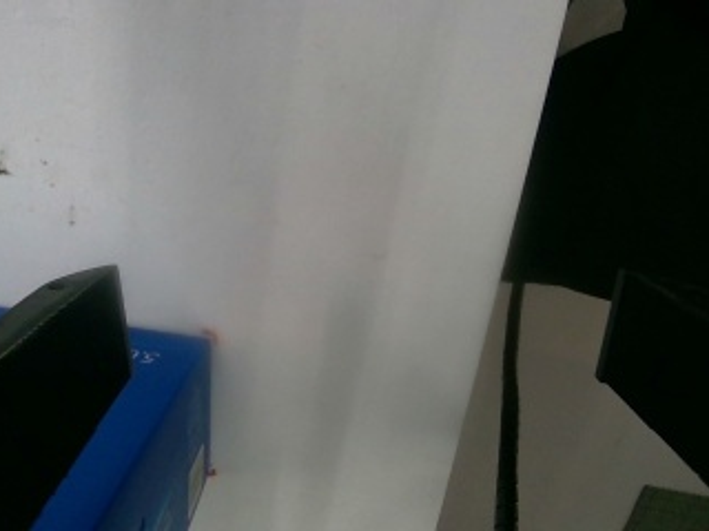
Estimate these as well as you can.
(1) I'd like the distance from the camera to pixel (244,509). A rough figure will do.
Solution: 30 centimetres
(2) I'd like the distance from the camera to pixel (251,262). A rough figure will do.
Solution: 25 centimetres
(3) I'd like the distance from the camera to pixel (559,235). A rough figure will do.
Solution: 36 centimetres
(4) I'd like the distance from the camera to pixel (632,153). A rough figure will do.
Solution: 34 centimetres
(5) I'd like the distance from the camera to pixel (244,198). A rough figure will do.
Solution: 23 centimetres
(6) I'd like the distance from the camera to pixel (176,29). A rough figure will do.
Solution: 21 centimetres
